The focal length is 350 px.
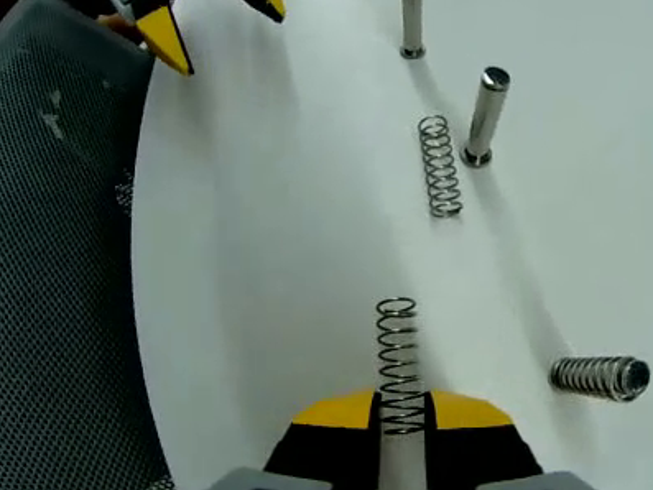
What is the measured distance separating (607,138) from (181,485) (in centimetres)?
31.2

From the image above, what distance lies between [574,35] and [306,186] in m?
0.23

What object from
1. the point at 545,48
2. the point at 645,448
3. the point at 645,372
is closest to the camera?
the point at 645,372

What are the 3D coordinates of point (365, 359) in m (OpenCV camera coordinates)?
(0.016, 0.050, 0.144)

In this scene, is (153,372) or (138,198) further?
(138,198)

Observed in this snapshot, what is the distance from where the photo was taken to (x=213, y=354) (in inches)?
6.31

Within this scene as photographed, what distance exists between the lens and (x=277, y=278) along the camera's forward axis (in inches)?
6.50

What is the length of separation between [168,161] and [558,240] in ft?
0.76

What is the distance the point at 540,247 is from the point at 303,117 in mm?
148

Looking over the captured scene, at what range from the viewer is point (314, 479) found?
0.223 ft

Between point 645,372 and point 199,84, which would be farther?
point 199,84

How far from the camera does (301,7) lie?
23.9 centimetres

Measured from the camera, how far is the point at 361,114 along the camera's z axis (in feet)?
0.61

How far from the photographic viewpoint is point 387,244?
0.16 m

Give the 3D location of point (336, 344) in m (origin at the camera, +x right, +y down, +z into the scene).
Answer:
(0.003, 0.044, 0.149)

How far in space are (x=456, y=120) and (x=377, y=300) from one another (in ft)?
0.35

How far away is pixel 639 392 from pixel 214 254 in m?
0.19

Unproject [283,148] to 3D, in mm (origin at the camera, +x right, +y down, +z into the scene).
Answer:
(-25, -53, 189)

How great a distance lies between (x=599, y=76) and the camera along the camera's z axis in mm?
161

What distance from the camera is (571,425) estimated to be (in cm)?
11.1

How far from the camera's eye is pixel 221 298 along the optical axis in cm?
16.9

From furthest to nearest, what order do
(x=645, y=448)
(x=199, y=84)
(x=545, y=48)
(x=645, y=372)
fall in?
1. (x=199, y=84)
2. (x=545, y=48)
3. (x=645, y=448)
4. (x=645, y=372)

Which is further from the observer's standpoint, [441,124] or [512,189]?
[441,124]
